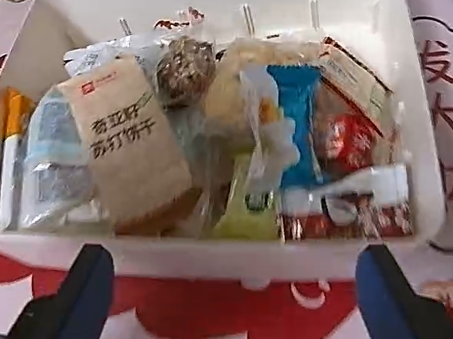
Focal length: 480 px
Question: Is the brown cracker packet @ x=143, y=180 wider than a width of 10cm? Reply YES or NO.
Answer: NO.

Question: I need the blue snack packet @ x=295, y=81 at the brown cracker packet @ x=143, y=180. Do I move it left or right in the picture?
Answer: Left.

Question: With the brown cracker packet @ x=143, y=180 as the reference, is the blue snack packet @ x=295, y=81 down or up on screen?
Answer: Up.

